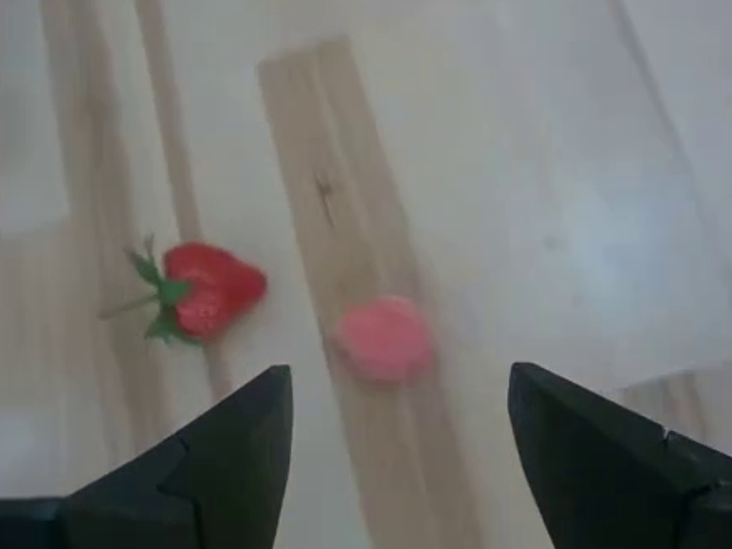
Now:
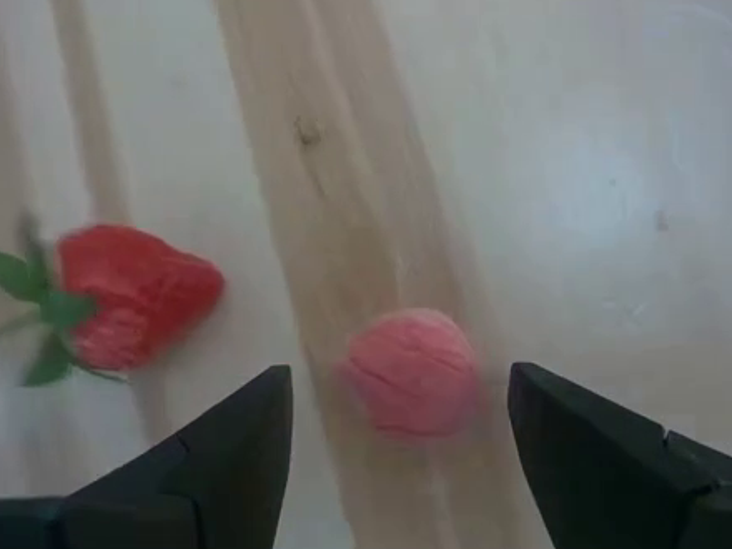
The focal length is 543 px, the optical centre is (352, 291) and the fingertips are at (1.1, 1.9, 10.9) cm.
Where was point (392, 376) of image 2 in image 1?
[374, 341]
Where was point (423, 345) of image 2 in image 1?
[395, 320]
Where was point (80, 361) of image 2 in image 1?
[179, 327]
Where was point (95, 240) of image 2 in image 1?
[192, 248]
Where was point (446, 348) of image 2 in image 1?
[410, 321]
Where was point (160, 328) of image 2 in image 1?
[227, 309]
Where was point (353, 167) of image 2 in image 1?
[352, 208]
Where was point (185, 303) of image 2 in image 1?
[243, 293]
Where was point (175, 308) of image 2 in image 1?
[237, 296]
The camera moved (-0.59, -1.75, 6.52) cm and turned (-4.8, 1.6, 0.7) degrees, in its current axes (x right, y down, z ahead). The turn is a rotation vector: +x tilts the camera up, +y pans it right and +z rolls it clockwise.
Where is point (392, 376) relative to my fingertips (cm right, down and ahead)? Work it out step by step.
Same point in image 1: (374, 341)
Lens distortion: small
With the camera's turn undone = (374, 341) rotated by (4.8, -1.6, -0.7) degrees = (359, 295)
Parallax in y = 295 - 376 = -81 px
Pixels from centre = 295 - 291 = 4 px
Depth = (focal length * move down - pixels from centre * move ahead) / parallax = (543 * (-1.75) - 4 * 6.52) / (-81) = (-950.25 - 26.08) / (-81) = -976.33 / (-81) = 12.1 cm
Right of the camera = (x - centre x) * depth / focal length = (392 - 352) * 12.1 / 543 = 0.9 cm
Down from the camera = (y - centre y) * depth / focal length = (376 - 291) * 12.1 / 543 = 1.9 cm
From the fingertips = (right, down, depth) - fingertips = (0.9, 1.9, 12.1) - (1.1, 1.9, 10.9) = (-0.2, 0.0, 1.2) cm
Between the fingers? maybe
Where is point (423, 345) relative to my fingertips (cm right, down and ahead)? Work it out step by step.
Same point in image 1: (395, 320)
Lens distortion: small
With the camera's turn undone = (395, 320) rotated by (4.8, -1.6, -0.7) degrees = (380, 274)
Parallax in y = 274 - 345 = -71 px
Pixels from centre = 274 - 291 = -17 px
Depth = (focal length * move down - pixels from centre * move ahead) / parallax = (543 * (-1.75) - (-17) * 6.52) / (-71) = (-950.25 - (-110.84)) / (-71) = -839.41 / (-71) = 11.8 cm
Right of the camera = (x - centre x) * depth / focal length = (423 - 352) * 11.8 / 543 = 1.5 cm
Down from the camera = (y - centre y) * depth / focal length = (345 - 291) * 11.8 / 543 = 1.2 cm
From the fingertips = (right, down, depth) - fingertips = (1.5, 1.2, 11.8) - (1.1, 1.9, 10.9) = (0.4, -0.7, 0.9) cm
Between the fingers? maybe
